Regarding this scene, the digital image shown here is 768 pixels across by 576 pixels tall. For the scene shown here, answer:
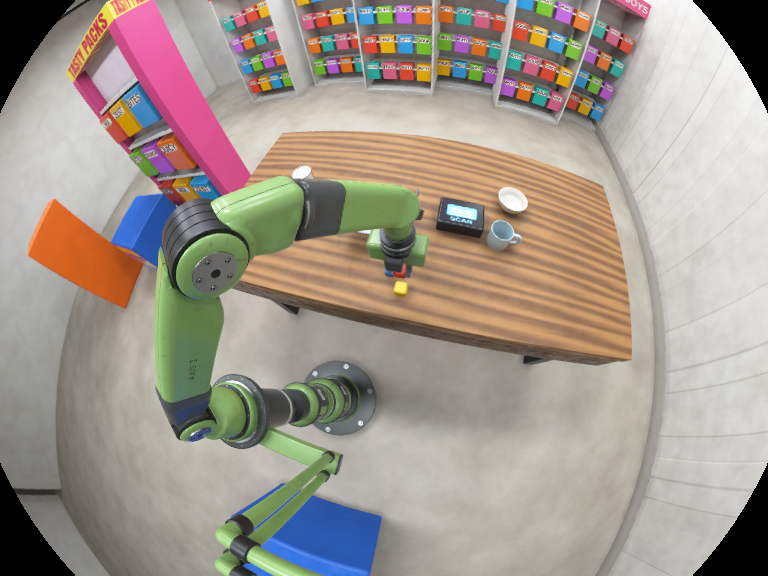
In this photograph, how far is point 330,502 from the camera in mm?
1049

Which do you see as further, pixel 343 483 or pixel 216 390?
pixel 343 483

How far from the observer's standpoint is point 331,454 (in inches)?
15.49

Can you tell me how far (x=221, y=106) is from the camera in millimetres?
3039

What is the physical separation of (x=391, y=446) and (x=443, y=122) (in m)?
2.746

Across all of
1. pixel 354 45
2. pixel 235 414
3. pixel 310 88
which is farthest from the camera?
pixel 310 88

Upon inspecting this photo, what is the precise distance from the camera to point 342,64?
2393 mm

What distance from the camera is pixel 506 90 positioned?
202.2 centimetres

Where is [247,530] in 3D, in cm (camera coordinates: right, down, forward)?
(-11.6, 20.6, 12.2)

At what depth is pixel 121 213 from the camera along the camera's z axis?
2.334 meters

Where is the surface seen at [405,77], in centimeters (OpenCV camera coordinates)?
(25.0, -244.5, 223.9)

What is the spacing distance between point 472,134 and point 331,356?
2.290m

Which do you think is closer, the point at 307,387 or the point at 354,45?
the point at 307,387

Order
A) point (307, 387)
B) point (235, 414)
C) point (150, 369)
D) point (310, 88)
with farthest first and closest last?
point (310, 88) > point (150, 369) > point (307, 387) > point (235, 414)

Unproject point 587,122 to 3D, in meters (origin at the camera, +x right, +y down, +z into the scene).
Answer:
(2.762, -2.246, 2.132)

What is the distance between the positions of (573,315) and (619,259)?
392mm

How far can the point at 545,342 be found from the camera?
62.8 centimetres

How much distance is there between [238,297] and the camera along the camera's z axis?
1.586 metres

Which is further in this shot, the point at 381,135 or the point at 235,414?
the point at 381,135

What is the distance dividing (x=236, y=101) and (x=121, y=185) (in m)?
2.551

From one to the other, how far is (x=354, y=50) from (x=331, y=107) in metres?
1.261

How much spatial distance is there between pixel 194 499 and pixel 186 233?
7.294ft

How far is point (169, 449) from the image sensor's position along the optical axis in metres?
1.173
